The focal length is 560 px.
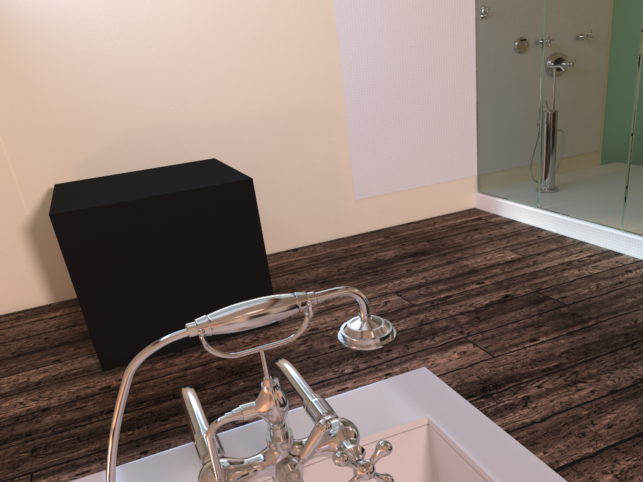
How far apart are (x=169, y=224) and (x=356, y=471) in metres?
2.01

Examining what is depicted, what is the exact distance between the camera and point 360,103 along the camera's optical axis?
390 cm

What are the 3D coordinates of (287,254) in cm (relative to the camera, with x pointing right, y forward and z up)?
(-23, 390, -10)

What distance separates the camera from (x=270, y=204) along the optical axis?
385 centimetres

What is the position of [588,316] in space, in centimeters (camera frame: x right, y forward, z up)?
(125, 261, -35)

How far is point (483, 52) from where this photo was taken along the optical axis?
407cm

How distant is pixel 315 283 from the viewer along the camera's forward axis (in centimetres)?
334

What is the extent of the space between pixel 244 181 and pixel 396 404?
173cm

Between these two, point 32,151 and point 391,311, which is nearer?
point 391,311

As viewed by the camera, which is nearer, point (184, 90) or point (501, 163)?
point (184, 90)

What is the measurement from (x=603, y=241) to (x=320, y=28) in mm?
2206

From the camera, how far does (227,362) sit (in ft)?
8.40

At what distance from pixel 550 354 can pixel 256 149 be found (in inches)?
87.5

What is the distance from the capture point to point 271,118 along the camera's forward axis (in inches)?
145

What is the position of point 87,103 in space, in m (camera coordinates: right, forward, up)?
(-1.34, 3.26, 0.79)

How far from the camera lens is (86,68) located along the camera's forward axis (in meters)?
3.21

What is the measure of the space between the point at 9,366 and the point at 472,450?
259cm

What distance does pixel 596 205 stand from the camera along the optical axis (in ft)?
11.2

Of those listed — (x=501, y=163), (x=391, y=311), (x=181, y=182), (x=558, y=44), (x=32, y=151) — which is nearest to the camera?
(x=181, y=182)

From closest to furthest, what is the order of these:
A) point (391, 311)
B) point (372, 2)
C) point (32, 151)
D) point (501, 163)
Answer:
1. point (391, 311)
2. point (32, 151)
3. point (372, 2)
4. point (501, 163)

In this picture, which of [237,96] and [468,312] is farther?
[237,96]

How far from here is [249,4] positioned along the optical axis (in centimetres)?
347

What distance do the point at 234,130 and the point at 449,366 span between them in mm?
2086
